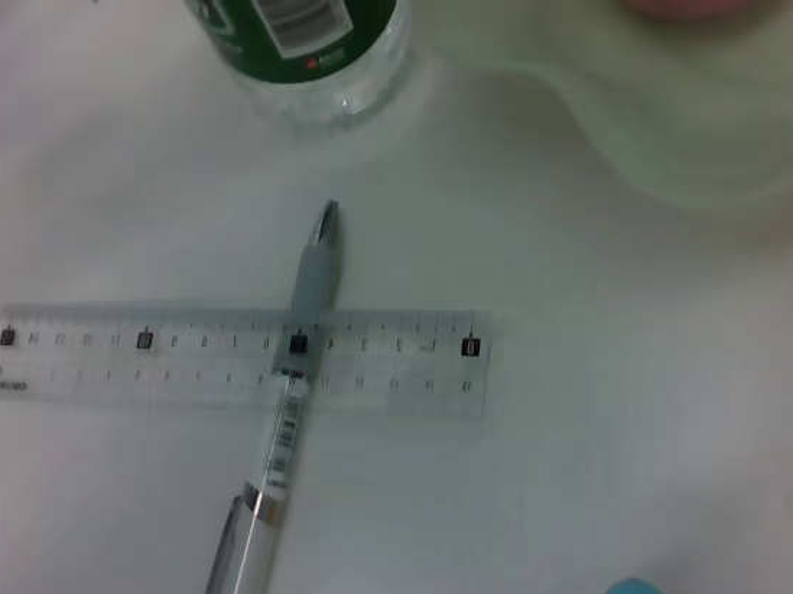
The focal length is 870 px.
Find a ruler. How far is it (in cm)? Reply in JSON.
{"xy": [390, 362], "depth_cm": 25.3}
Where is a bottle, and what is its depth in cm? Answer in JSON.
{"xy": [319, 64], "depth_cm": 24.4}
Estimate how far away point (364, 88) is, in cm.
26.7
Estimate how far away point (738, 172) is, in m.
0.25
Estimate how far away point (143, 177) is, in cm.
28.5
